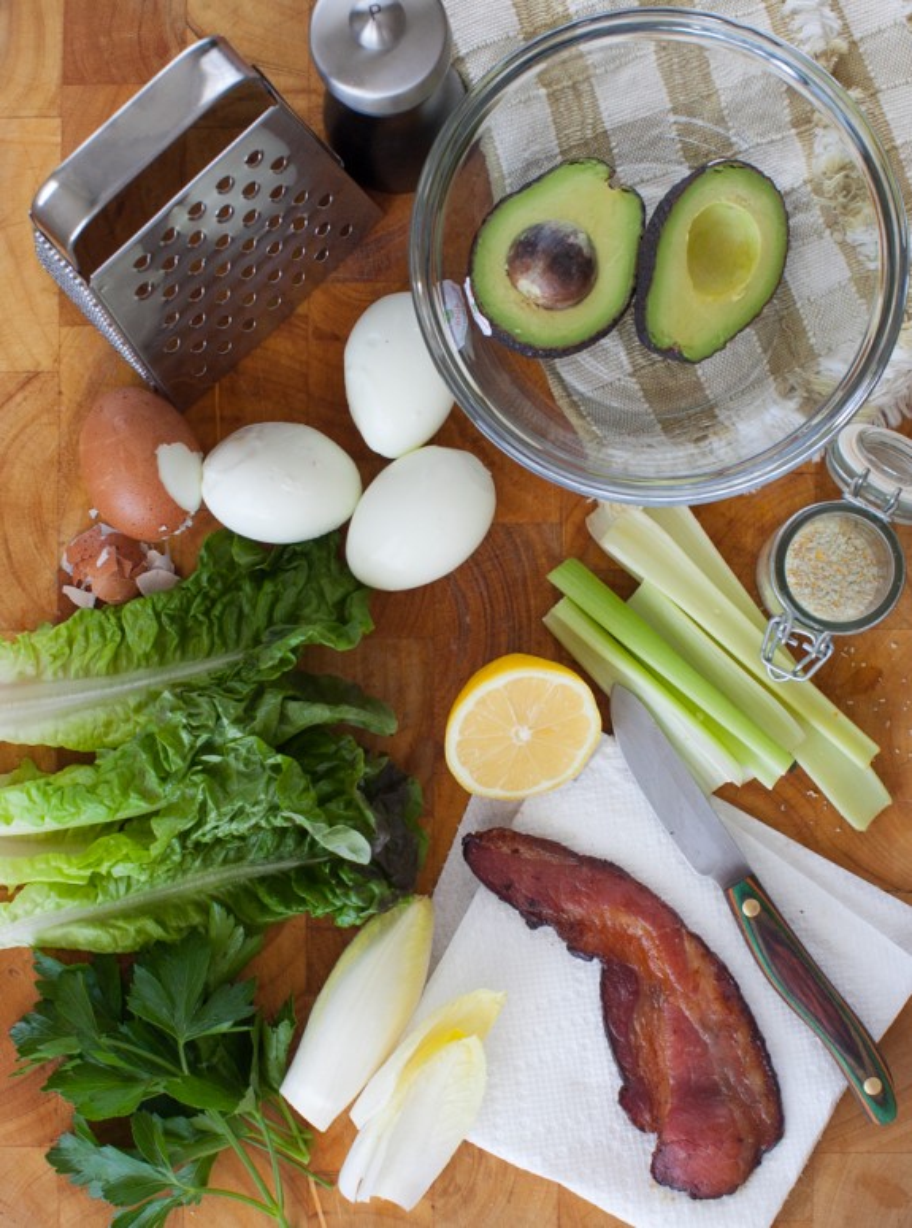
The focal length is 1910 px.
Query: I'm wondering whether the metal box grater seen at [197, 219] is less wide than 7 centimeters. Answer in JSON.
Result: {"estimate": false}
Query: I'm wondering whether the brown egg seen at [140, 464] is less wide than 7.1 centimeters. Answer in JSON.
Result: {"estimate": true}
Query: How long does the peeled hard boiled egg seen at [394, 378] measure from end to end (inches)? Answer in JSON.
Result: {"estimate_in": 2.1}
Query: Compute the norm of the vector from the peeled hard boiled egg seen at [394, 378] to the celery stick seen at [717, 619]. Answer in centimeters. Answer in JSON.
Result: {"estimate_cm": 14.7}
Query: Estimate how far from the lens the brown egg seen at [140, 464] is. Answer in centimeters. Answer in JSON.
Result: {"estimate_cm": 65.8}
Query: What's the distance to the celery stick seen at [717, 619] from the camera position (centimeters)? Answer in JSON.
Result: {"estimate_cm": 69.0}
